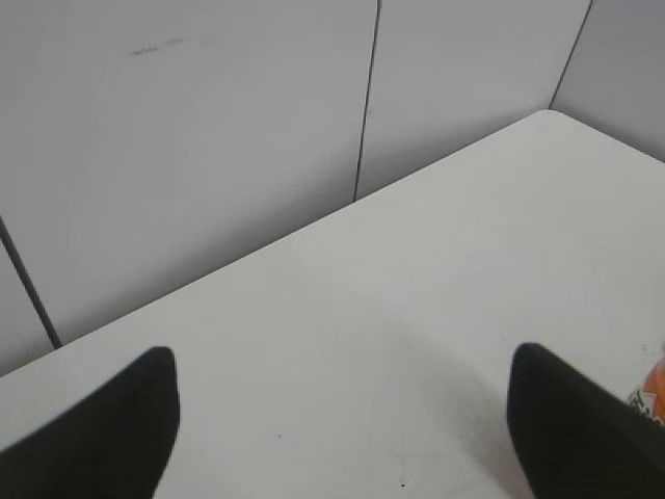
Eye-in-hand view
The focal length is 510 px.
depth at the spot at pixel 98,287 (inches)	19.3
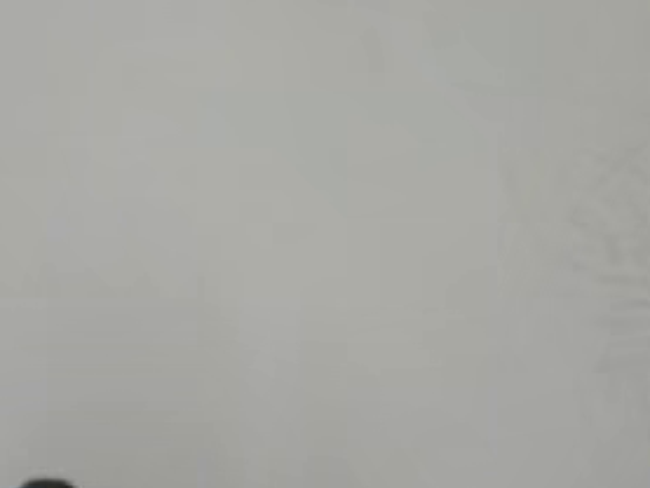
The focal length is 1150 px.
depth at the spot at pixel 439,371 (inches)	18.4
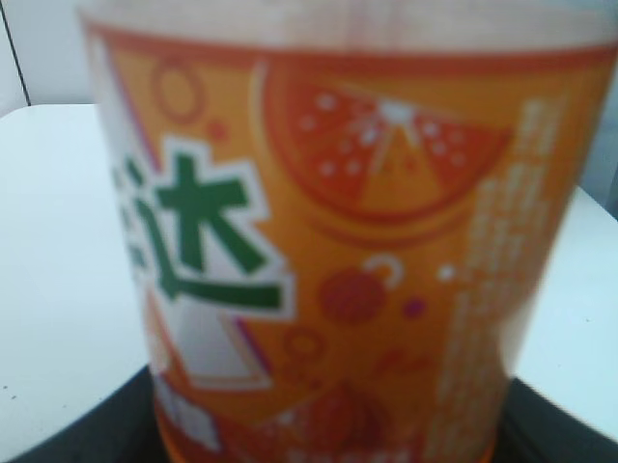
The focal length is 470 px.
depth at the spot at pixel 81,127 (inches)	20.4
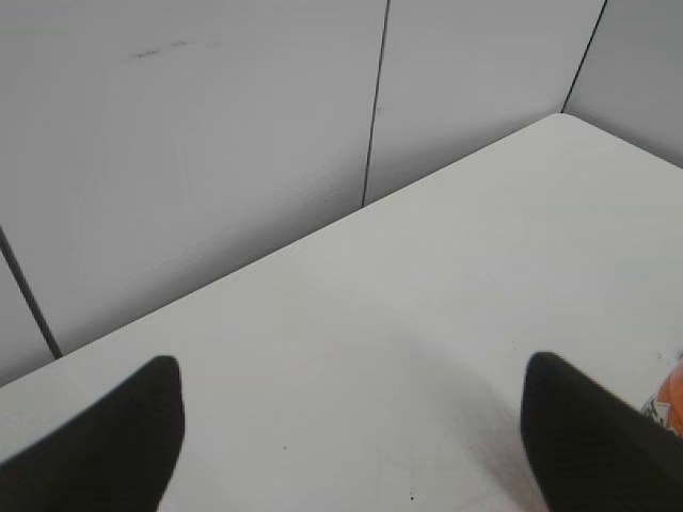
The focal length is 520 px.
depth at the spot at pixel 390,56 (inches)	21.7
